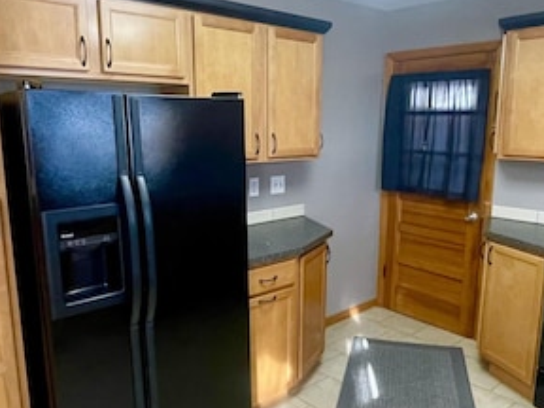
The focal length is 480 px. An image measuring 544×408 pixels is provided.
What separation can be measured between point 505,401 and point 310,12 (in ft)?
9.19

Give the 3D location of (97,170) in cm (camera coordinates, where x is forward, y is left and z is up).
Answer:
(173, 61, 11)

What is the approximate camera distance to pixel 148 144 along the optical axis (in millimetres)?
1844

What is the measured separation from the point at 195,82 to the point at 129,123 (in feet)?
2.42

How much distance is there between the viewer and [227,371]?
2224mm

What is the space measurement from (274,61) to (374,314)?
7.70 ft

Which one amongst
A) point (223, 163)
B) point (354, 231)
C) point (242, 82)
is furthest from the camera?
point (354, 231)

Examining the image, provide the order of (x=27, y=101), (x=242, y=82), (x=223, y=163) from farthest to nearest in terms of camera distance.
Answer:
(x=242, y=82) → (x=223, y=163) → (x=27, y=101)

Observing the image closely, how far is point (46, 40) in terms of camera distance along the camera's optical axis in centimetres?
201

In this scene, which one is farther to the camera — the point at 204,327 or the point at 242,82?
the point at 242,82

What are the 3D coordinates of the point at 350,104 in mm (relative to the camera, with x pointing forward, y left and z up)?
(3685, -616, 761)

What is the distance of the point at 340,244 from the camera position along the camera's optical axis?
380 centimetres

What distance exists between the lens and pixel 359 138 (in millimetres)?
3807

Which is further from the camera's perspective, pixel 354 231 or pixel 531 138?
pixel 354 231

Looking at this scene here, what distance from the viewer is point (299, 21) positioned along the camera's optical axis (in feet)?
9.18

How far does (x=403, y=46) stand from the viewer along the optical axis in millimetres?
3747

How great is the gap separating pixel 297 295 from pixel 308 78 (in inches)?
52.0

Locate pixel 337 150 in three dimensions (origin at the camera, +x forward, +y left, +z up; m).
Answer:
(3.67, -0.51, 0.41)

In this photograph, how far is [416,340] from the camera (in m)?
3.52

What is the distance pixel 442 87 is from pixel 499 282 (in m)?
1.46

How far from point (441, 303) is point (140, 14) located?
2.96 metres

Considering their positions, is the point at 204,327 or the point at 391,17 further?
the point at 391,17

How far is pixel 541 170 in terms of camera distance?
3081 millimetres
